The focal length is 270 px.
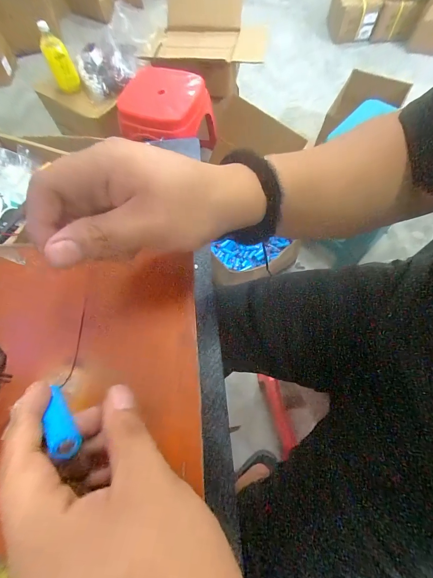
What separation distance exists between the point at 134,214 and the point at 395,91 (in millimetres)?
1505

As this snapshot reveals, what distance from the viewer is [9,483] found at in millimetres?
109

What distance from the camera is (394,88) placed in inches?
44.91

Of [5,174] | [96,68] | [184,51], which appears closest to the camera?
[5,174]

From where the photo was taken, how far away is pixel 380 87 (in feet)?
3.677

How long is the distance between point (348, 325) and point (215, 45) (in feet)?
4.054

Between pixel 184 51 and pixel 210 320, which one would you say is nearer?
pixel 210 320

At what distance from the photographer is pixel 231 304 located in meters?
0.498

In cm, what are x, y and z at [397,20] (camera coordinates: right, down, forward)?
(100.6, -148.0, 150.2)

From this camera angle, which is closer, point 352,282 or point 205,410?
point 205,410

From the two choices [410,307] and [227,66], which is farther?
[227,66]

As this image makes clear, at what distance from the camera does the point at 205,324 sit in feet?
1.088

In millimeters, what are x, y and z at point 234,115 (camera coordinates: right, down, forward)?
(62, -590, 928)

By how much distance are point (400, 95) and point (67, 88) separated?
134.8cm

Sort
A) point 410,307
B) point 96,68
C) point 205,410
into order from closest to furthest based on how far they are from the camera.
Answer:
point 205,410 < point 410,307 < point 96,68

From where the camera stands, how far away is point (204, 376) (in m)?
0.307

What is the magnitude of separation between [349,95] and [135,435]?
1.398 m

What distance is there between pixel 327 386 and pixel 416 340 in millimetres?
157

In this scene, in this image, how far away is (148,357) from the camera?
0.205 m

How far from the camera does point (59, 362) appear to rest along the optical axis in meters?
0.205

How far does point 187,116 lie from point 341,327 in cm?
89.1

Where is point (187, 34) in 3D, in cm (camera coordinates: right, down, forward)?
(-11.5, -103.1, 110.5)

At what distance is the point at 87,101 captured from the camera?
103.0 cm
